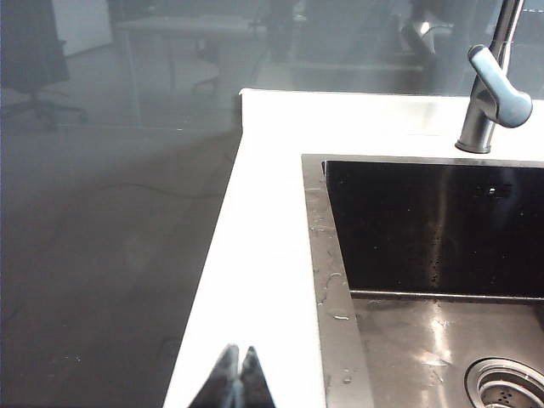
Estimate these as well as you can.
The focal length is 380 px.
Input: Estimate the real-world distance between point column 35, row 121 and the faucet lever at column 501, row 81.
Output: Roughly 65.9 centimetres.
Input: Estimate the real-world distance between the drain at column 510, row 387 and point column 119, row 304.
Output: Roughly 68.3 centimetres.
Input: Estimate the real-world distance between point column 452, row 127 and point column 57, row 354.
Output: Roughly 91.6 centimetres.
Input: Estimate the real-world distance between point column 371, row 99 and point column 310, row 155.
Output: Roughly 15.8 centimetres.
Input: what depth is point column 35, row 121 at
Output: Roughly 60.7 centimetres.
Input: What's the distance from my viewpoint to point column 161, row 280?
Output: I'd say 76.1 centimetres.
